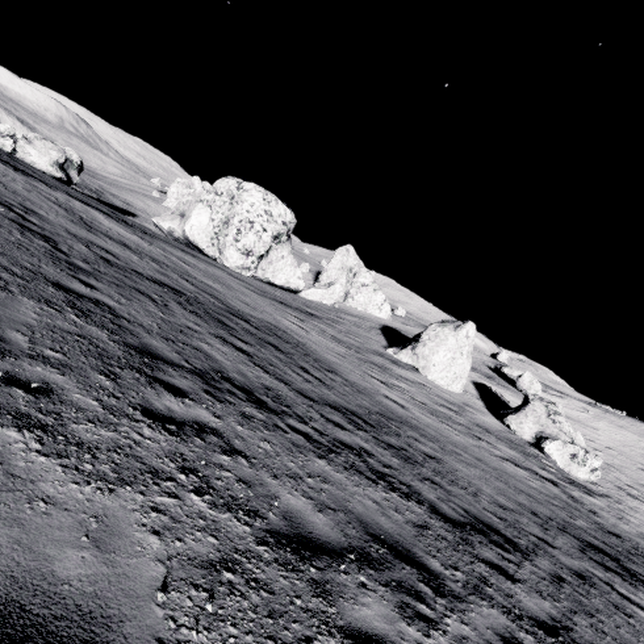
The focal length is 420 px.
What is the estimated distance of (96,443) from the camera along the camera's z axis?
3.96m

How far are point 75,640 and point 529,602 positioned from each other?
20.3 feet

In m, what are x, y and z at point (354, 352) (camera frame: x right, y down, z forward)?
(1.87, 1.74, 23.26)

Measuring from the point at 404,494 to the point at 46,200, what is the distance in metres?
16.5

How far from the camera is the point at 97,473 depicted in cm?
359

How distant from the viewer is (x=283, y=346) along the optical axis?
581 inches

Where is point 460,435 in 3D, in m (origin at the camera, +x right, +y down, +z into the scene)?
(5.76, 4.70, 16.87)

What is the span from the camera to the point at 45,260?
8.75 meters

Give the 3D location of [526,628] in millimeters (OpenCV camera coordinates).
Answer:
(2622, 3925, 5126)

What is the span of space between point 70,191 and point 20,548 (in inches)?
1135

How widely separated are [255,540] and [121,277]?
353 inches

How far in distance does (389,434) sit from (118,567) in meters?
8.97

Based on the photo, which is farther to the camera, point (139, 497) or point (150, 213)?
point (150, 213)

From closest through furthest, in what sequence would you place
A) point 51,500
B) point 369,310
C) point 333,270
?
point 51,500, point 369,310, point 333,270

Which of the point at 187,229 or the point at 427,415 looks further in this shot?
the point at 187,229

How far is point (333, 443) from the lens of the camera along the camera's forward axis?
25.6ft

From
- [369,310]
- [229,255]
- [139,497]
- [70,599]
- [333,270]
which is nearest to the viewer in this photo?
[70,599]

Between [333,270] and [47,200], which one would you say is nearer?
[47,200]

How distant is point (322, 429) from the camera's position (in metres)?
8.31

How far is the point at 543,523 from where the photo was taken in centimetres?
1102

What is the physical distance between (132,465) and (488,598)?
476 cm

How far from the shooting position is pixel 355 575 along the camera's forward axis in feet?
13.8

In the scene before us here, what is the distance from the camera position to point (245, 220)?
34.9m
